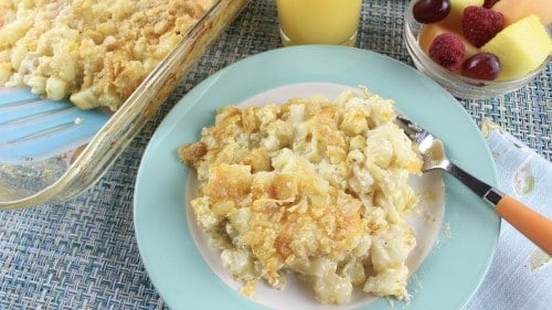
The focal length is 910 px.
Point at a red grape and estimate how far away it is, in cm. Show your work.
Pixel: (481, 66)
Edges: (462, 68), (499, 65)
Apparent size = √((499 − 462)² + (68 − 65)²) = 37 px
True size ≈ 2.4 cm
Distance = focal length × true size / apparent size = 910 × 2.4 / 37 = 59.0 cm
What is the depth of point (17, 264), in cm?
56.8
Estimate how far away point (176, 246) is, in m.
0.529
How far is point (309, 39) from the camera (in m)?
0.644
